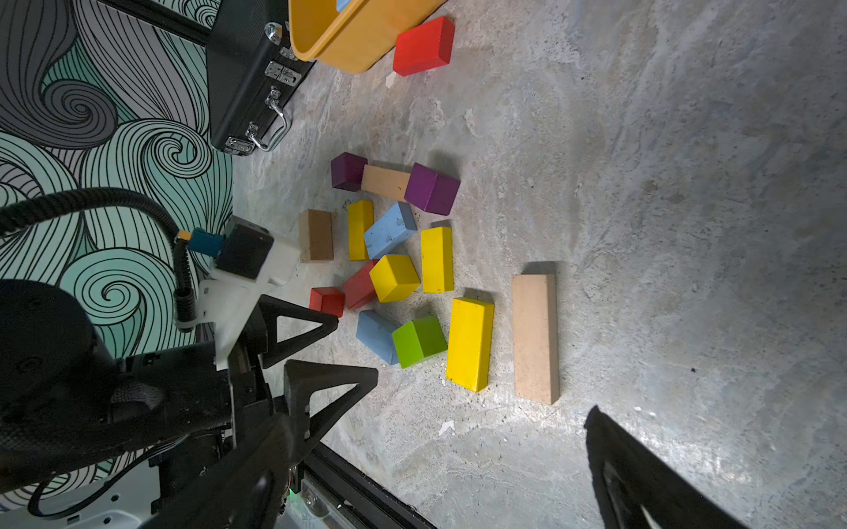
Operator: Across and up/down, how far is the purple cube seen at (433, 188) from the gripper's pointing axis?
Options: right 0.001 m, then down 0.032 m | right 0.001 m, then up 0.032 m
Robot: right 0.001 m, then up 0.032 m
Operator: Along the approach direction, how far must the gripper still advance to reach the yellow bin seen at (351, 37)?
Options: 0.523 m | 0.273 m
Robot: 0.273 m
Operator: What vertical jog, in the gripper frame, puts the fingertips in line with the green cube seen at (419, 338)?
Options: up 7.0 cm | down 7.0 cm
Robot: down 7.0 cm
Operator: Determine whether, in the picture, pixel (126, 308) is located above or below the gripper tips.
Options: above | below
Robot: above
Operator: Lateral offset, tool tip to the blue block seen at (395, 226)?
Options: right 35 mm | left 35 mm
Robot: left 35 mm
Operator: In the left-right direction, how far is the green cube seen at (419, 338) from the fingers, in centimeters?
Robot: left 1.0 cm
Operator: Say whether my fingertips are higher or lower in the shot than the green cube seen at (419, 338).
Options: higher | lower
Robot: lower
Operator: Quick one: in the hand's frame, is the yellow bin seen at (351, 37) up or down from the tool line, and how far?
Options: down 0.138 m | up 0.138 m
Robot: up 0.138 m
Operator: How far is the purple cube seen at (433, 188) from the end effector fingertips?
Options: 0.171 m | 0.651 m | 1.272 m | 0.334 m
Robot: 0.171 m
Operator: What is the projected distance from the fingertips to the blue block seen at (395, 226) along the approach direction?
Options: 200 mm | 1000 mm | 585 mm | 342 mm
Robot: 200 mm
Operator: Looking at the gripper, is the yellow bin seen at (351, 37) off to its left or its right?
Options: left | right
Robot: left
